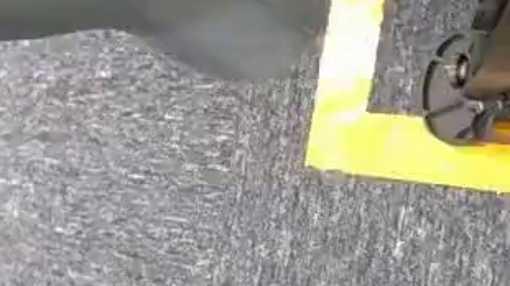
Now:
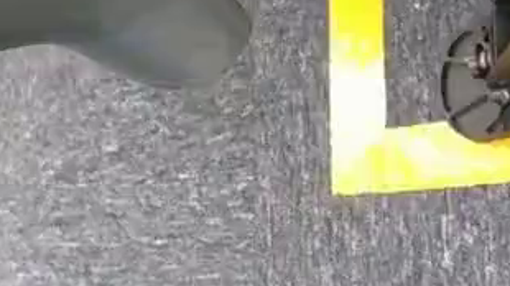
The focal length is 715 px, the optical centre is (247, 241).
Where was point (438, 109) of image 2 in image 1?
[417, 104]
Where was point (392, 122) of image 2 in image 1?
[372, 107]
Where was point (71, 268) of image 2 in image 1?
[49, 184]
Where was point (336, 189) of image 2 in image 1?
[309, 161]
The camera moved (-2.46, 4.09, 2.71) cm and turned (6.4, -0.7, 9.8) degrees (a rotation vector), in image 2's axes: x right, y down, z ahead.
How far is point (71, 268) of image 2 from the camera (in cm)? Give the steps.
Same point in image 1: (49, 184)
Lens distortion: small
With the camera's turn undone = (49, 184) rotated by (-6.4, 0.7, -9.8) degrees = (58, 297)
Parallax in y = 297 - 268 = 29 px
Pixels from centre = 297 - 241 = 56 px
Depth = (focal length · move down - pixels from centre · move ahead) / parallax = (715 · 4.09 - 56 · 2.71) / 29 = (2924.35 - 151.76) / 29 = 2772.59 / 29 = 95.6 cm
